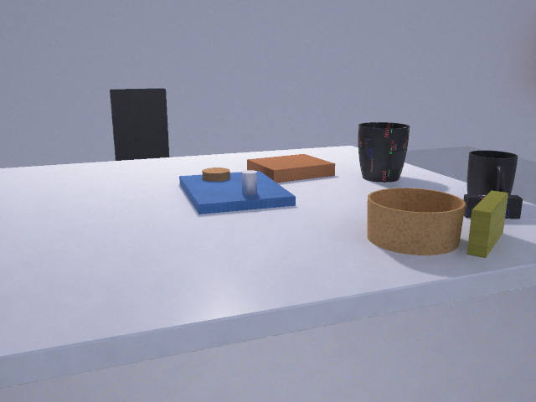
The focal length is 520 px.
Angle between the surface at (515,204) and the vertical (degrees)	0 degrees
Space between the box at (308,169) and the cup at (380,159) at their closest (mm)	49 millimetres
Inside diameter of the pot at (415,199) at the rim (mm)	118 millimetres
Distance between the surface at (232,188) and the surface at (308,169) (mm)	202 millimetres
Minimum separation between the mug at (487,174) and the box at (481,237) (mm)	95 millimetres
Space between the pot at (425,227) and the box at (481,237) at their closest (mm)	13 millimetres
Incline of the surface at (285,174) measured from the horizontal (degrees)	90 degrees
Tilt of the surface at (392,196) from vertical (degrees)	2 degrees
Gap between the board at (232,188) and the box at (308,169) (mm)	6 millimetres
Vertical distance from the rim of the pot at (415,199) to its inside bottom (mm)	53 millimetres
